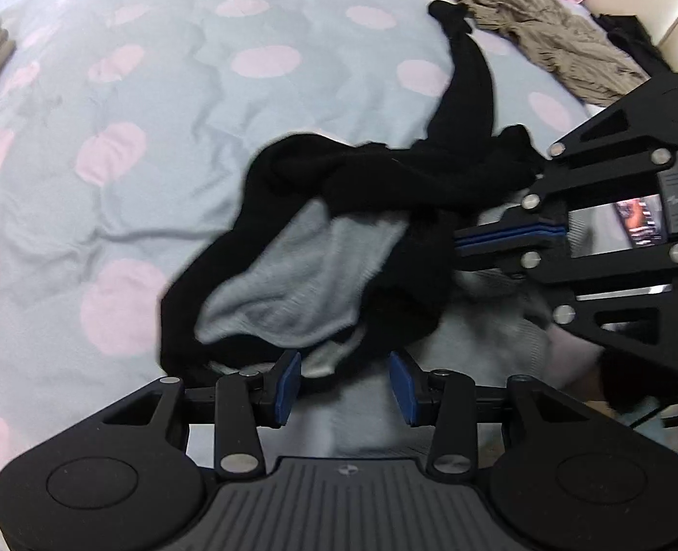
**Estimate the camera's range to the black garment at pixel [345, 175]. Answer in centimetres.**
Roughly 21.7 centimetres.

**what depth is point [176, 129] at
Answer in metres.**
Roughly 0.275 metres.

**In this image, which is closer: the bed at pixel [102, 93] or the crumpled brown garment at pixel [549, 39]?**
The bed.

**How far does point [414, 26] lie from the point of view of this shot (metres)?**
Roughly 0.403 metres.

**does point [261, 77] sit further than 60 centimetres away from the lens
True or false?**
False.

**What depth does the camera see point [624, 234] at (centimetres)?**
Roughly 32.2 centimetres.

